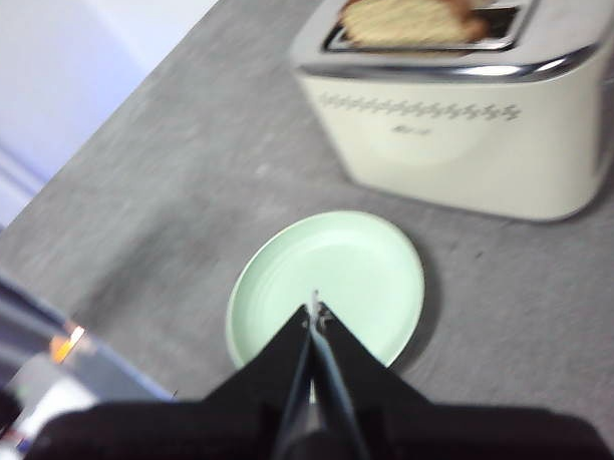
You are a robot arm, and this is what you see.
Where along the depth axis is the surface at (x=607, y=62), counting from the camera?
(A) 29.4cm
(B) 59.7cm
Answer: A
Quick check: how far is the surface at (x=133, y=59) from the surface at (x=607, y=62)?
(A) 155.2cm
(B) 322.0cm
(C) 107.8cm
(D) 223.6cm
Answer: A
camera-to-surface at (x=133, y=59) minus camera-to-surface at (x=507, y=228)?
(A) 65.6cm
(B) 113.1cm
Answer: B
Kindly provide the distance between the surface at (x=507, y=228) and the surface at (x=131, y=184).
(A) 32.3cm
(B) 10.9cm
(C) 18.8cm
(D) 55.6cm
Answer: D
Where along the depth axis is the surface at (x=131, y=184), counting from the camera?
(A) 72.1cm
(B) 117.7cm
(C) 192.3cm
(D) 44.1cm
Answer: A
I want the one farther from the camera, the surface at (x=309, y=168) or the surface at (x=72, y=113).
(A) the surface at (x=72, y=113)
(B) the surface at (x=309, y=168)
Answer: A
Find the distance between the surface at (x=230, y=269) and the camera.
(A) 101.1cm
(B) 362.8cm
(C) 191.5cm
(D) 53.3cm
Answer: D
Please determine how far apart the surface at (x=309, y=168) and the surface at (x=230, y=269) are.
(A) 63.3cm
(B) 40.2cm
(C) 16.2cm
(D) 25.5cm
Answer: C
